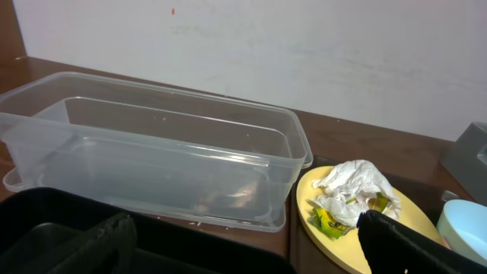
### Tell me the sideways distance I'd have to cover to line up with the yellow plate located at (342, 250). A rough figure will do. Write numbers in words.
right: one hundred thirteen millimetres

